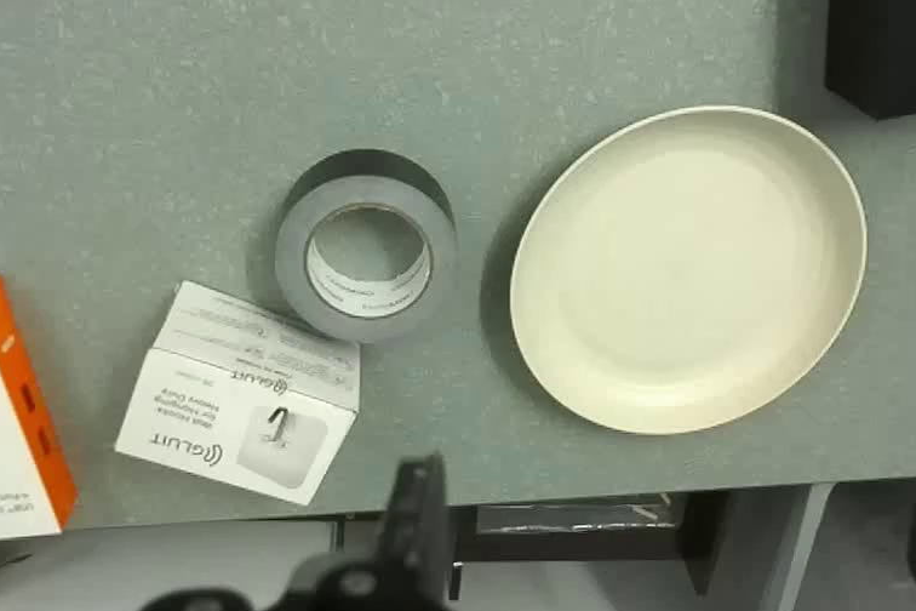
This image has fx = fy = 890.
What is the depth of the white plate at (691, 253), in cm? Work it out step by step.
Actual size ≈ 25.0 cm
Edges: (544, 385), (833, 154)
Size in the image = √((833 − 544)² + (385 − 154)²) = 370 px
Depth = focal length × actual size / size in the image = 890 × 25.0 / 370 = 60.1 cm
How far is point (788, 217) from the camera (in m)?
0.628
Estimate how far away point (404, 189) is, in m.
0.539
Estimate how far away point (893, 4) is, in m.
0.497
